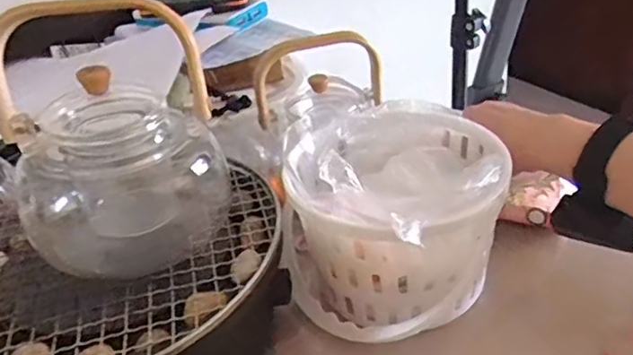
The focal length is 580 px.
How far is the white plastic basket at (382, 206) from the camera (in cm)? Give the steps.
Edges: (395, 101), (395, 341)
True size ≈ 20.3 cm
Size in the image = 341 - 101 = 240 px
Depth = focal length · true size / size in the image = 580 · 20.3 / 240 = 49.1 cm
